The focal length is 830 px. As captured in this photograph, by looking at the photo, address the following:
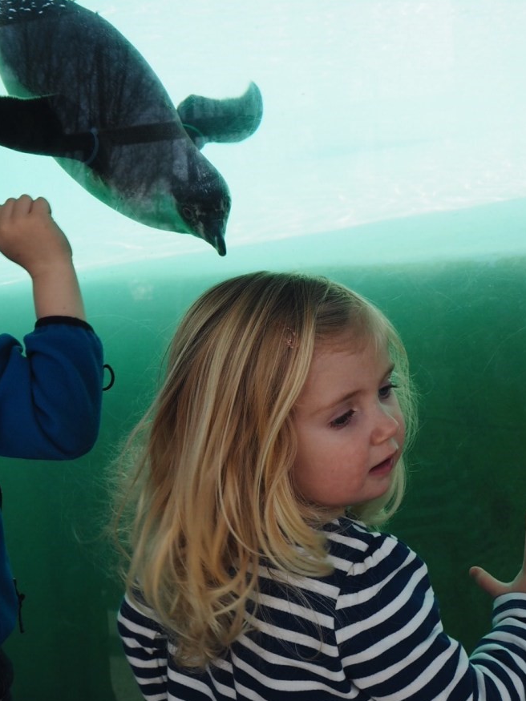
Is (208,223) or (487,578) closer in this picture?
(487,578)

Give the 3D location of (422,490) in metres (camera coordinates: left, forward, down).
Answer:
(-0.29, 1.53, 0.26)

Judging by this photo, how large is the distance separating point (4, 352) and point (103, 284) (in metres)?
0.93

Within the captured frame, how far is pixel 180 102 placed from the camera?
1.52 m

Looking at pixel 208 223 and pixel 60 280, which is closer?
pixel 60 280

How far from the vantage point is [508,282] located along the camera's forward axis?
4.86 feet

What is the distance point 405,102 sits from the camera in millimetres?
1459

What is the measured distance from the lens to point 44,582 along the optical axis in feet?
6.36

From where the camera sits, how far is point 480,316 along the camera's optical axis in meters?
1.50

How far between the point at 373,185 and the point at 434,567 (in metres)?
0.72

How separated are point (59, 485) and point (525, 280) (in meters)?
1.15

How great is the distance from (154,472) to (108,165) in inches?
29.0

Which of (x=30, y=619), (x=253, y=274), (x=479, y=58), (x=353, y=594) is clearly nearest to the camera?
(x=353, y=594)

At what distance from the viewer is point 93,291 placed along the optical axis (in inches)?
73.0

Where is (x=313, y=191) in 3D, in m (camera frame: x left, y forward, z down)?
(-0.10, 1.58, -0.30)

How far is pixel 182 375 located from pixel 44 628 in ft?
3.88

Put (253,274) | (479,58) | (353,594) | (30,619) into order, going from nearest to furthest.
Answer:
1. (353,594)
2. (253,274)
3. (479,58)
4. (30,619)

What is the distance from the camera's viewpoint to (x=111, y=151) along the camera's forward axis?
149 cm

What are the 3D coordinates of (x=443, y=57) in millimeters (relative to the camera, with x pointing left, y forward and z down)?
(-312, 1427, -506)

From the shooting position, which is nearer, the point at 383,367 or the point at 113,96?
the point at 383,367

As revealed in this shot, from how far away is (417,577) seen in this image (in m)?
0.81

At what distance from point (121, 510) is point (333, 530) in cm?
32

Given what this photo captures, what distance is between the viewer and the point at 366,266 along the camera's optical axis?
1.67 meters
